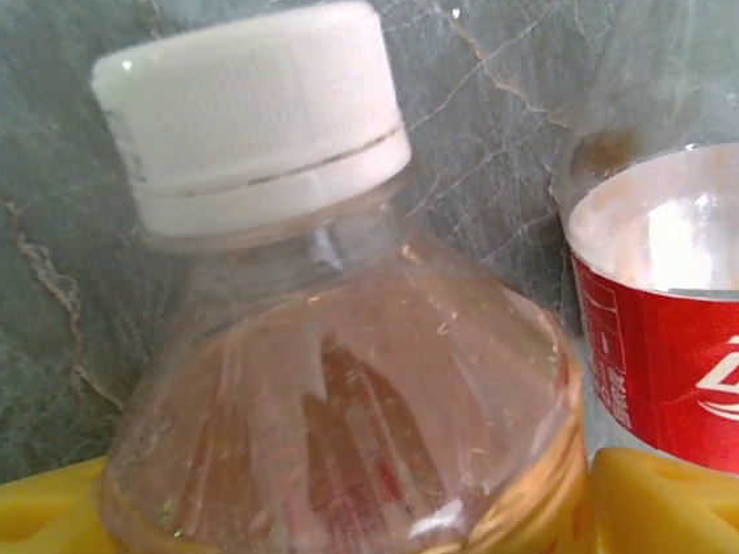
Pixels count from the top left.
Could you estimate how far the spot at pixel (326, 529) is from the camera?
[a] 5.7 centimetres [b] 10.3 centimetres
a
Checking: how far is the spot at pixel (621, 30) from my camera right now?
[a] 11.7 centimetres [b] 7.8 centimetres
a
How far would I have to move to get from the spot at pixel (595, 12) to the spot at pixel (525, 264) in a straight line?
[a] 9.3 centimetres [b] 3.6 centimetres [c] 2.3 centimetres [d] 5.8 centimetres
d
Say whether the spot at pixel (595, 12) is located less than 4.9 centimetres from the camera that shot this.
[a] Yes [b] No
b
